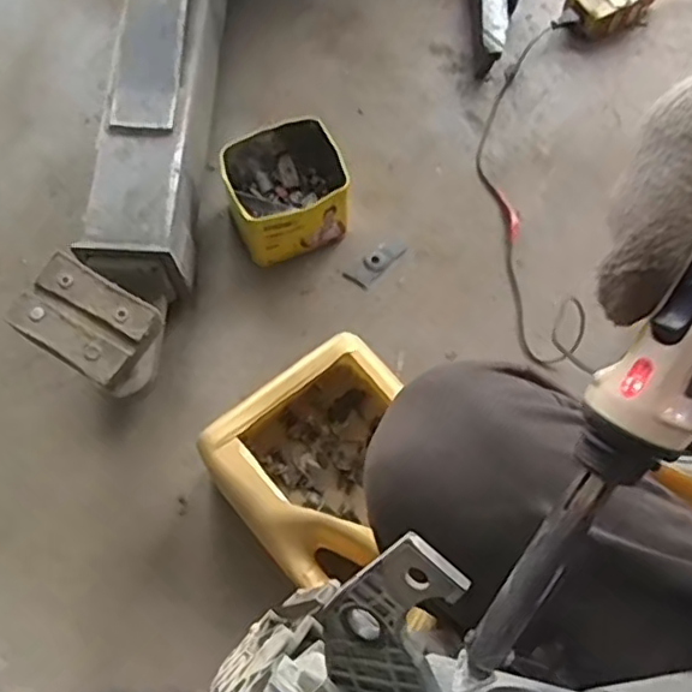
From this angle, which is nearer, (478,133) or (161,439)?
(161,439)

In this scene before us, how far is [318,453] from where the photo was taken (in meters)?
0.76

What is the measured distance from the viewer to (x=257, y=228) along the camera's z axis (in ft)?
2.65

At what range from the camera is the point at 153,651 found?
0.68m

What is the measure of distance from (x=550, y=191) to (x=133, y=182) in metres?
0.52

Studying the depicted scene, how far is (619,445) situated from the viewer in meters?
0.19

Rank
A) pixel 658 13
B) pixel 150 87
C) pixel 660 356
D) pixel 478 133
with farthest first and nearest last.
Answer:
pixel 658 13 → pixel 478 133 → pixel 150 87 → pixel 660 356

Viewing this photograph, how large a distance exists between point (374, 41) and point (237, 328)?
49.4 centimetres

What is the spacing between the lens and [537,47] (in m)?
1.03

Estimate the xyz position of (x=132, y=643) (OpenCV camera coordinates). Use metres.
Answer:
(-0.217, 0.302, 0.686)

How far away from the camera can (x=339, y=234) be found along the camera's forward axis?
2.862 ft

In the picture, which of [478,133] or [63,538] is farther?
[478,133]

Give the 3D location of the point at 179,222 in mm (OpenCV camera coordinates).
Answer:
(-183, -133, 784)

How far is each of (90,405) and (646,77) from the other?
85.0cm

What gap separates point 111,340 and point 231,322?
0.21 m

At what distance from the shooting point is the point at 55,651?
68.0 cm

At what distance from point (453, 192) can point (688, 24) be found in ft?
1.52

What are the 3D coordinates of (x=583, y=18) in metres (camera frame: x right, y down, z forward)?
(0.327, -0.448, 1.026)

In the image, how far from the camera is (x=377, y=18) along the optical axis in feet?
3.49

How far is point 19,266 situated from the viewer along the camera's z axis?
0.84 m

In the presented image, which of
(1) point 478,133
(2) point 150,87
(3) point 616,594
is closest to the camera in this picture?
(3) point 616,594

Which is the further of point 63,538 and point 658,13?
point 658,13

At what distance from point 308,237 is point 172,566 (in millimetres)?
406
